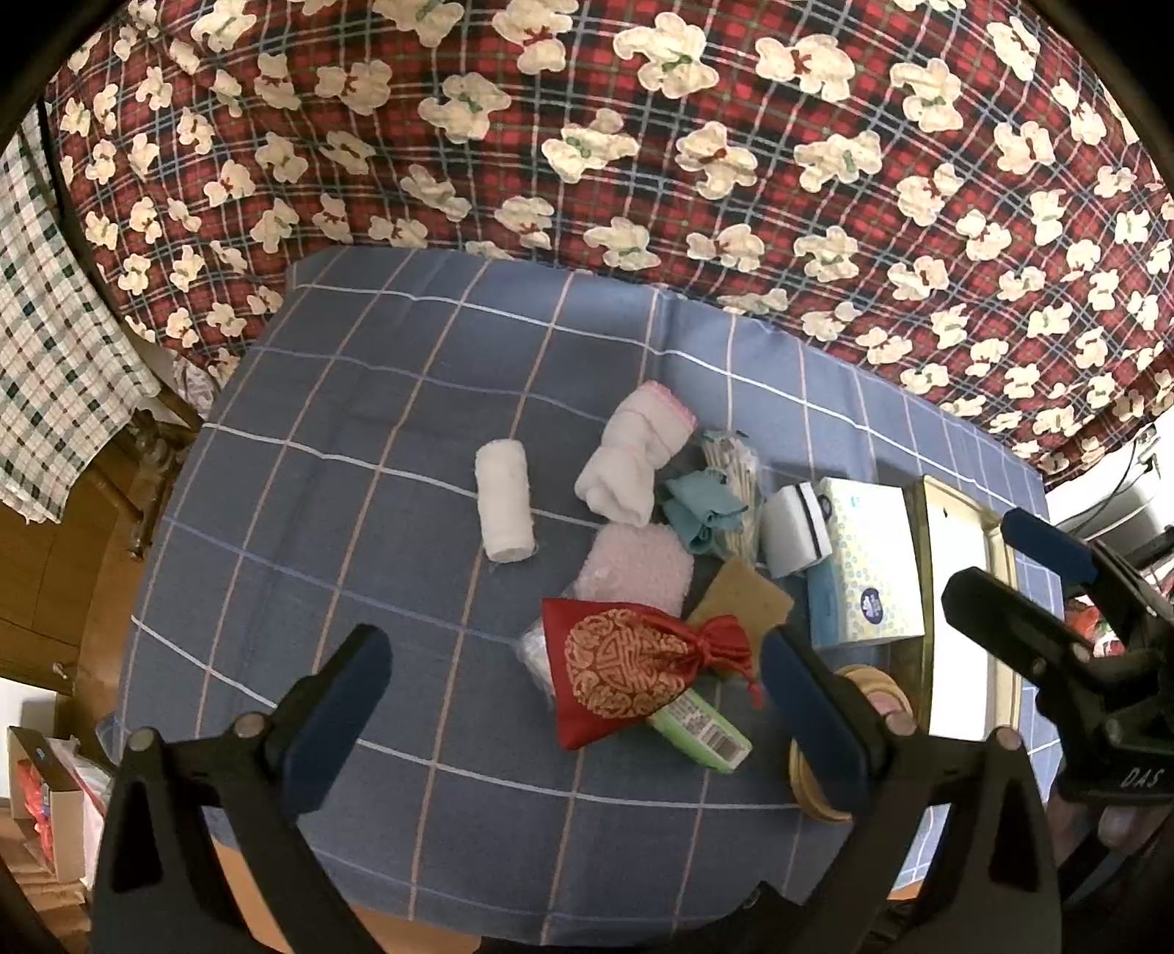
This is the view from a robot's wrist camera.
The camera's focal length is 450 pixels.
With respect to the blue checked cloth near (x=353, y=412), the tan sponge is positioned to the right in the frame.
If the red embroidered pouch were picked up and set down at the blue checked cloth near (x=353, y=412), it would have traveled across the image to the left.
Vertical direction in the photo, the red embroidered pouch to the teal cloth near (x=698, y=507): up.
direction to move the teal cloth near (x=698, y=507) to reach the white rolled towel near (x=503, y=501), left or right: left
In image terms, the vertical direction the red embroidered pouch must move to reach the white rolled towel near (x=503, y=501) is up.
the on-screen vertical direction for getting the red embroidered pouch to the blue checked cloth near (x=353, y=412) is up
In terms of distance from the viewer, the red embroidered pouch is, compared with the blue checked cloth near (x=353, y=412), closer.
